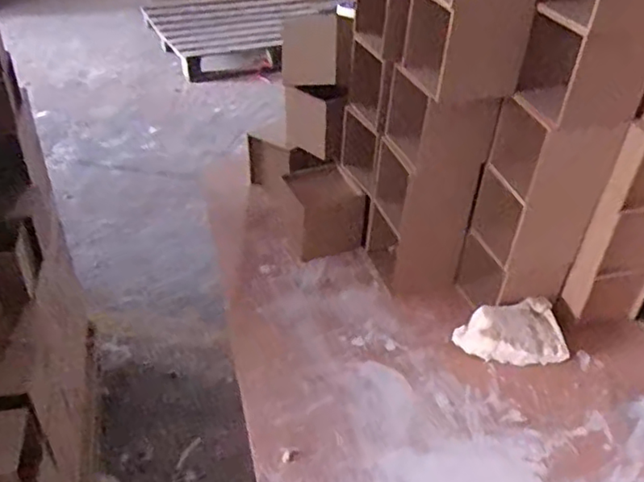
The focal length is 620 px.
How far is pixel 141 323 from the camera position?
6.843ft

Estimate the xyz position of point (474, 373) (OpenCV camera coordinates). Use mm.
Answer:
(209, 182, 844)

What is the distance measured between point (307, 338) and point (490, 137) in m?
0.391

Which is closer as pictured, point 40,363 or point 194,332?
point 40,363

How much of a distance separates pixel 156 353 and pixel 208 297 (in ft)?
0.918

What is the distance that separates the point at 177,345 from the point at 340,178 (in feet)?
3.963

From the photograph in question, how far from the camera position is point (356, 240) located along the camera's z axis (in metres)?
1.061

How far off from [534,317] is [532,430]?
165mm

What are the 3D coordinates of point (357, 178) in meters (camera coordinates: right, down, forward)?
(0.058, -0.104, 1.024)

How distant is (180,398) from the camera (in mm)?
1794

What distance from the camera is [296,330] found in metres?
0.945

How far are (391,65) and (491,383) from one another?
1.506ft

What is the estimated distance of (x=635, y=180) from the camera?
0.762m

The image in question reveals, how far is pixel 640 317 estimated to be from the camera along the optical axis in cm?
91.7

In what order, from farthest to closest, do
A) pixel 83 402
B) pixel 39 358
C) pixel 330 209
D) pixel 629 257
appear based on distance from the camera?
pixel 83 402 → pixel 39 358 → pixel 330 209 → pixel 629 257

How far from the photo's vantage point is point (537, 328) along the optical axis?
33.80 inches

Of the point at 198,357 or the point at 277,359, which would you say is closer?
the point at 277,359

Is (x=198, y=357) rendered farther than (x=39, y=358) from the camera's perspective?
Yes

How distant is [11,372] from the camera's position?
1.198 m

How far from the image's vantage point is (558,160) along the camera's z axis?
0.779 metres

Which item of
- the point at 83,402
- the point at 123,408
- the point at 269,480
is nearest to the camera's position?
the point at 269,480

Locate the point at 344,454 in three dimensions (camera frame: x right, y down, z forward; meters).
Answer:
(0.027, 0.259, 0.747)

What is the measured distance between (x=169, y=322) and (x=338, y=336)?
51.87 inches
